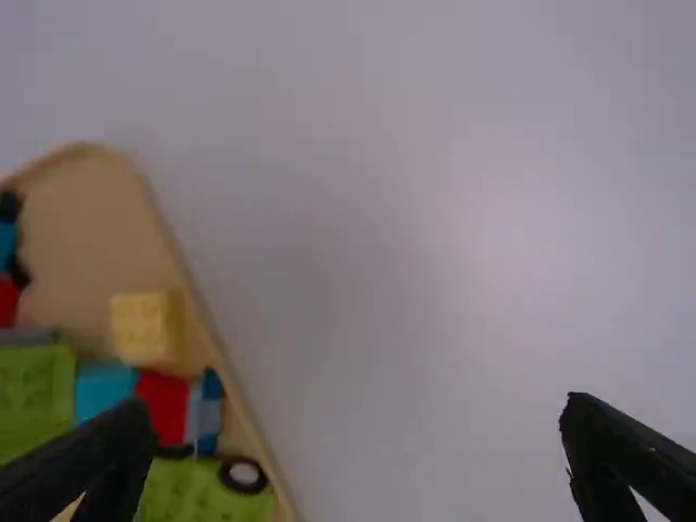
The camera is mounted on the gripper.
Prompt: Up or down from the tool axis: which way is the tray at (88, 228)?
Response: down

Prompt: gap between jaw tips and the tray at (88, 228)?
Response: about 24.2 cm

